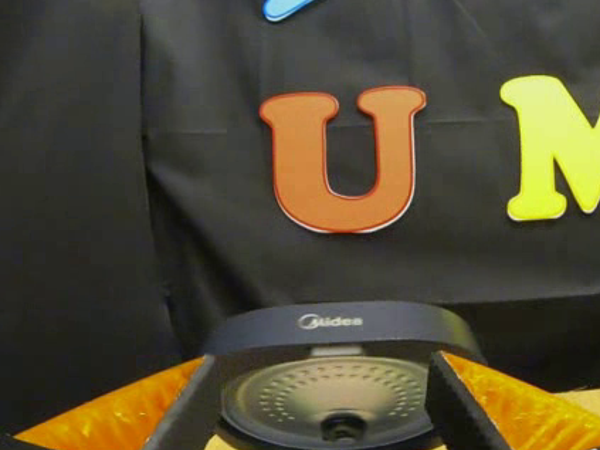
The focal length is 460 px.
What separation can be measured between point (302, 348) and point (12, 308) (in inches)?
25.03

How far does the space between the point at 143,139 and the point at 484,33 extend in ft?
2.362

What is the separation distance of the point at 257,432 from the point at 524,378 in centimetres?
60.7

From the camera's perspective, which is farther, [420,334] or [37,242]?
[37,242]

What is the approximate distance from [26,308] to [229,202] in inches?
17.77

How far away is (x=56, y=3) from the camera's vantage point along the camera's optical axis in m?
0.664

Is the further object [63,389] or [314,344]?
[63,389]

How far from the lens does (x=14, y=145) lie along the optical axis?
0.647 m

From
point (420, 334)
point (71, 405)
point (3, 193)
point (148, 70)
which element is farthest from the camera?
point (148, 70)

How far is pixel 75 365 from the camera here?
0.745 meters

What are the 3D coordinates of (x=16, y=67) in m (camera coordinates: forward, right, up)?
(0.627, -0.501, 0.283)

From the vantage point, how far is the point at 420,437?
0.356 metres

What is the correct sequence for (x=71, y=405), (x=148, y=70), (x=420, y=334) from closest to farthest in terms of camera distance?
(x=420, y=334) → (x=71, y=405) → (x=148, y=70)

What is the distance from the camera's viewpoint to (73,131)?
0.742 m

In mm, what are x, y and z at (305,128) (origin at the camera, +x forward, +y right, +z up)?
(826, 9, 203)

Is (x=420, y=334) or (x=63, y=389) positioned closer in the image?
(x=420, y=334)

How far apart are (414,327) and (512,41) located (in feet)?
2.352

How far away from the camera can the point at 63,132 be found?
727mm

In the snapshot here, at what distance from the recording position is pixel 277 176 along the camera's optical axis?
848mm

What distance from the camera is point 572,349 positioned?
715 mm

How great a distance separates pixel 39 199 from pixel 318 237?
1.689ft

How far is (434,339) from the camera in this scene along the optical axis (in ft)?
0.797

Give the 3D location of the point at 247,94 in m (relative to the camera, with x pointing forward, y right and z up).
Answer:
(0.846, -0.106, 0.286)
